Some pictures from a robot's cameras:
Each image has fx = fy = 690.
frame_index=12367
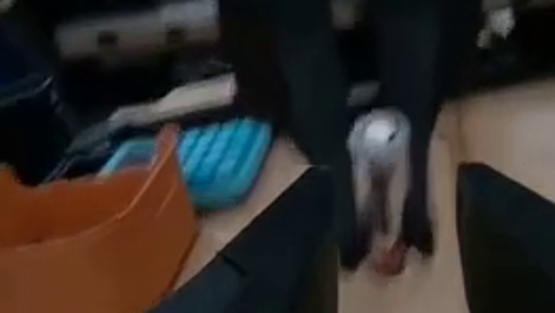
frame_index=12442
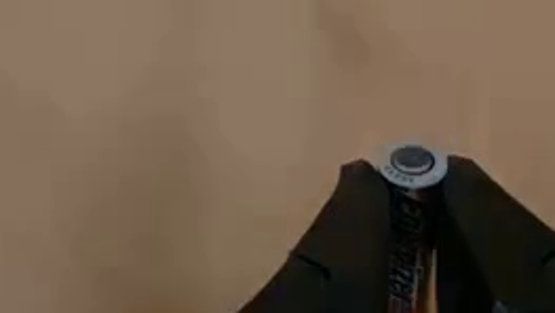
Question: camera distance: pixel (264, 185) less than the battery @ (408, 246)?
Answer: no

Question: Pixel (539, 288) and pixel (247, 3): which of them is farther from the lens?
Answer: pixel (247, 3)

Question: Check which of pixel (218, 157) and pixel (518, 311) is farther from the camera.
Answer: pixel (218, 157)

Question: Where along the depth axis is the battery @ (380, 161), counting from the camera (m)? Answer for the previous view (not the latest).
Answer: ~0.135 metres

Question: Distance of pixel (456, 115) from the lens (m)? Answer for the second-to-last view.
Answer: ~0.568 metres

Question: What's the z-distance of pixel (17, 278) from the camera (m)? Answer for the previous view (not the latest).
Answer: ~0.470 metres

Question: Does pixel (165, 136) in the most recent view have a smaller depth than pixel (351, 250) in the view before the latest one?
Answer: no

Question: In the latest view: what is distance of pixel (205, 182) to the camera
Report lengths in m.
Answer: ~0.286 metres

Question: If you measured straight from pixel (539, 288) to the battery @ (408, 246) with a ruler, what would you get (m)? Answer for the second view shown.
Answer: ~0.028 metres

